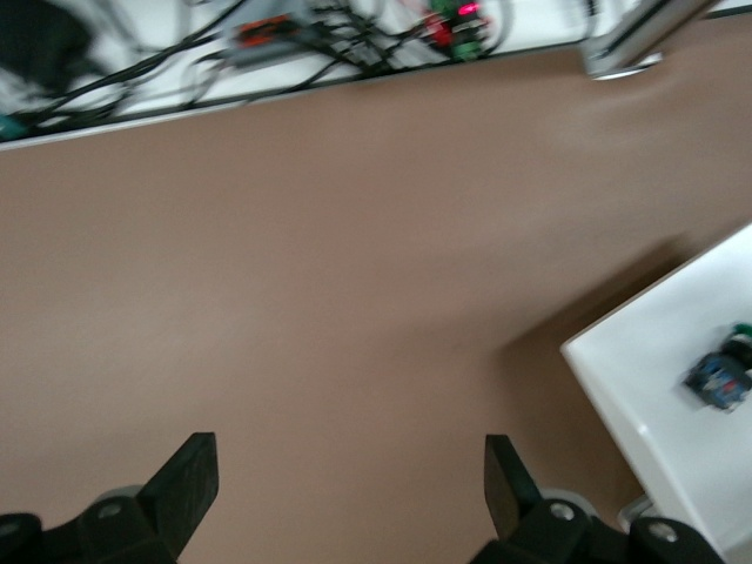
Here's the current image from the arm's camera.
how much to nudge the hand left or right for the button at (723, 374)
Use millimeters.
Estimate: 317 mm to the right.
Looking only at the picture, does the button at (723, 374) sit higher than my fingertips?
Yes.
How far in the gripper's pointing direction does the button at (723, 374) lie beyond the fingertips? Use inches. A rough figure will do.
It's 9 in.
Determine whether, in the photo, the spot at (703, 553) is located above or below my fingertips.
The spot at (703, 553) appears below the fingertips in the photo.
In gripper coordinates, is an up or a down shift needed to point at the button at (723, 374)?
Go down.
